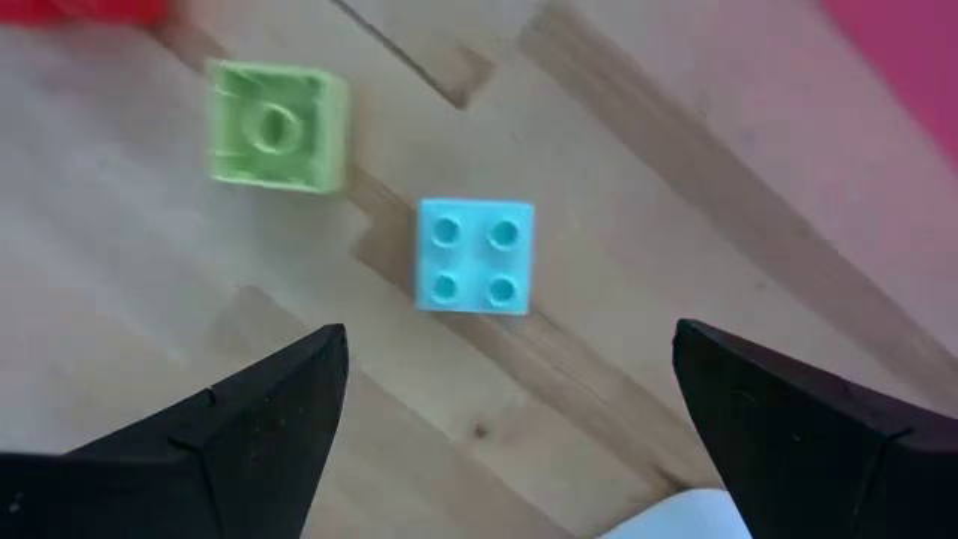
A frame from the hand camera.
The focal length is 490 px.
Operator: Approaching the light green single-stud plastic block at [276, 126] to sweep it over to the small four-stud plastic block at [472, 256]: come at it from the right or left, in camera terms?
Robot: left
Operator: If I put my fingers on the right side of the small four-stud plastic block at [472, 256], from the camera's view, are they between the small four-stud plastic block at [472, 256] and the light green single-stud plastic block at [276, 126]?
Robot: no
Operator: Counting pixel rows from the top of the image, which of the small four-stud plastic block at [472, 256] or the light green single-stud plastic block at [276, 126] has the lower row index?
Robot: the light green single-stud plastic block
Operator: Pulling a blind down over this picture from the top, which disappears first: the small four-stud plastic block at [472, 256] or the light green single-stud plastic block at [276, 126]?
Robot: the light green single-stud plastic block
